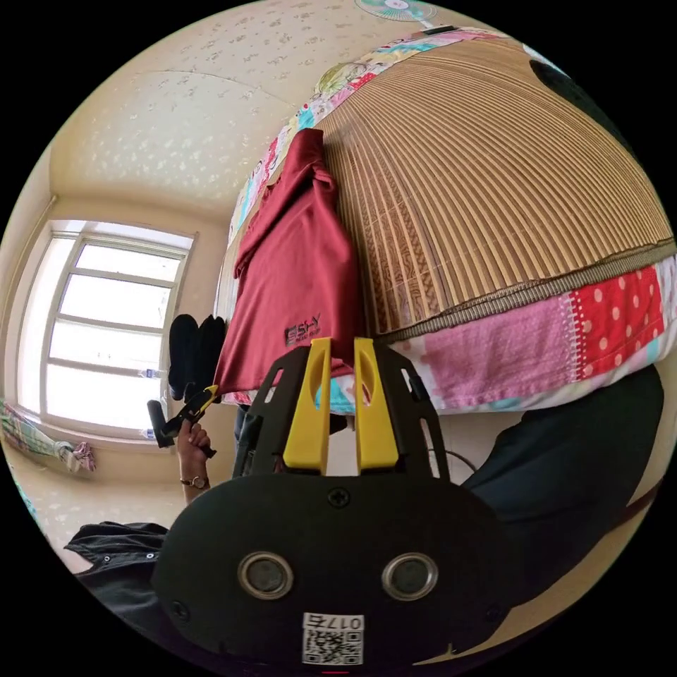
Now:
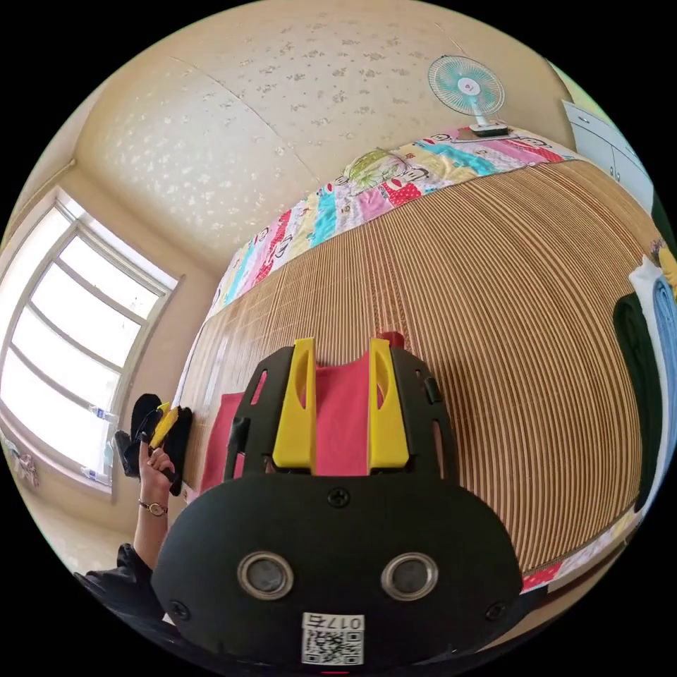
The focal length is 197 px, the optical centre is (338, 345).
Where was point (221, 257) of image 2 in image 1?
[226, 204]
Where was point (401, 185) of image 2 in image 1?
[361, 77]
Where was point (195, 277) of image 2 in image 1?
[206, 231]
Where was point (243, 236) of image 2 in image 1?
[241, 178]
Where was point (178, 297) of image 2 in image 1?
[196, 253]
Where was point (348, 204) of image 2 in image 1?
[322, 107]
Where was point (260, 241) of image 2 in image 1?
[257, 173]
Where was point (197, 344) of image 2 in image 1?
[221, 275]
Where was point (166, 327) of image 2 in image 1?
[192, 280]
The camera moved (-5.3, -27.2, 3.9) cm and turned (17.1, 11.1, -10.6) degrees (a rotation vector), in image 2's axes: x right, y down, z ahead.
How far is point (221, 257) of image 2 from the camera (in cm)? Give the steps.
Match in image 1: (226, 204)
Lens distortion: too large to triangulate
Estimated depth ~ 149.9 cm
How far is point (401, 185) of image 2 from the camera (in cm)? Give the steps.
Match in image 1: (361, 77)
Lens distortion: too large to triangulate
Estimated depth ~ 56.4 cm
